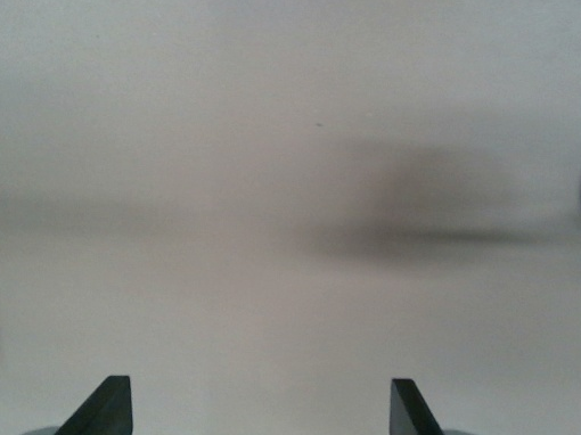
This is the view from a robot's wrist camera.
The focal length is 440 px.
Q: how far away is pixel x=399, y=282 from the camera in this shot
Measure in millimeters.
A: 424 millimeters
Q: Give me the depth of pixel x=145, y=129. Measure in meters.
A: 0.369 meters
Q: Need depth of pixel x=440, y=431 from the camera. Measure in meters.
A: 0.114 meters
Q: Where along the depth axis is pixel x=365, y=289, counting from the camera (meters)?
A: 0.427 meters
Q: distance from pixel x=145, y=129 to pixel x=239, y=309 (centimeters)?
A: 19.0 centimeters
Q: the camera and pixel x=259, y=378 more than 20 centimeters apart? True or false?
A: True
